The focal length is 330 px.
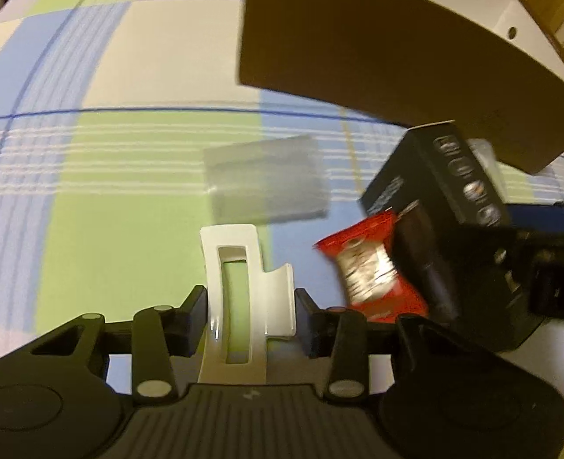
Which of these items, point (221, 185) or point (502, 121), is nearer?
point (221, 185)

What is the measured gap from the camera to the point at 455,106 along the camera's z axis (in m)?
0.231

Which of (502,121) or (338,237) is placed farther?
(502,121)

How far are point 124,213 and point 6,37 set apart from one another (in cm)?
30.0

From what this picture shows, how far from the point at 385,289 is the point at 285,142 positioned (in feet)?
0.383

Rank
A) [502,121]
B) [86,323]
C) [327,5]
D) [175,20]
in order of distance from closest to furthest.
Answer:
[86,323], [327,5], [502,121], [175,20]

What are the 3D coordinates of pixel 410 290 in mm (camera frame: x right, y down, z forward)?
(73, 34, 173)

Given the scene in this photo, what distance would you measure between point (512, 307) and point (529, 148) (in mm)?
218

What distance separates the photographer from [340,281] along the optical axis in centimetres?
20.1

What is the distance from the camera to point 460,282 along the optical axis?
145mm

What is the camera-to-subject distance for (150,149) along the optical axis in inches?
8.31

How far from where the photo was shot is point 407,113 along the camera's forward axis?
251 mm

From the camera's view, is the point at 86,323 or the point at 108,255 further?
the point at 108,255

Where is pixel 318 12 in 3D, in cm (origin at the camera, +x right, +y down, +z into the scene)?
(2.7, -13.7, 17.6)

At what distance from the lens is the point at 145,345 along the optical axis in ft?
0.253

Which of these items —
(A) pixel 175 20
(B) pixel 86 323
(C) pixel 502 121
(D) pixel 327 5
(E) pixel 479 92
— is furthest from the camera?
(A) pixel 175 20

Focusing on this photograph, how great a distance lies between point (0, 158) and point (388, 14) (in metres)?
0.301

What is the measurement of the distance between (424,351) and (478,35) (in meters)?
0.207

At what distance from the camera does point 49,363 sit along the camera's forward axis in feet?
0.189

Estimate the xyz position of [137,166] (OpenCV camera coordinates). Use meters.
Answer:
(-0.097, -0.042, 0.204)

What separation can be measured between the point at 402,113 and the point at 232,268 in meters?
0.191

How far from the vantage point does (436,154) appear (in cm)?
15.5

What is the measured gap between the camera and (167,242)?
189mm
